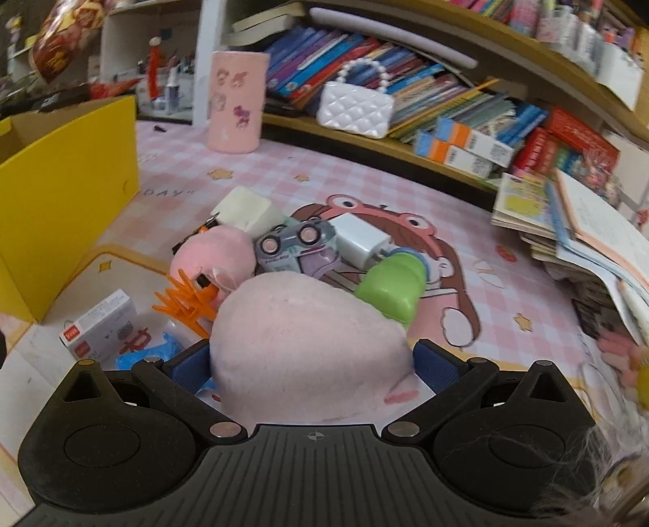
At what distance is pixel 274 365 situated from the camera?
0.349 feet

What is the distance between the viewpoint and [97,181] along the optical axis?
21.9 cm

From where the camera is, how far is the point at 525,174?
1.476 feet

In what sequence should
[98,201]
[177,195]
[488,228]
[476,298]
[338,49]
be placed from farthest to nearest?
[338,49] → [488,228] → [177,195] → [476,298] → [98,201]

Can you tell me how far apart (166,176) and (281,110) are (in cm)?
27.3

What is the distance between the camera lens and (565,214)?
0.294m

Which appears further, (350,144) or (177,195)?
(350,144)

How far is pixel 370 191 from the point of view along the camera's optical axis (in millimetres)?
410

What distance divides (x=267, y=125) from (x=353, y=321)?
20.31 inches

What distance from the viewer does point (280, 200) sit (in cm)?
34.3

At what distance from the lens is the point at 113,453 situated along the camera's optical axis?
41 millimetres

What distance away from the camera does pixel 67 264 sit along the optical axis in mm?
190

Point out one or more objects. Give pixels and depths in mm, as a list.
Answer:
- yellow cardboard box (69, 195): 179 mm
- soft pink plush pig (308, 345): 110 mm

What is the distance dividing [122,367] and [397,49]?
59.8 cm

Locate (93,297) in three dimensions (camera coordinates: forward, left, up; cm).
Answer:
(18.9, 17.0, -2.2)

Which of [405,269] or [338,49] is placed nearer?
[405,269]

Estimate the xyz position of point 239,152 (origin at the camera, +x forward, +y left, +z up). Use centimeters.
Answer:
(43.6, 11.4, 18.2)

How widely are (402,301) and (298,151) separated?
0.370m
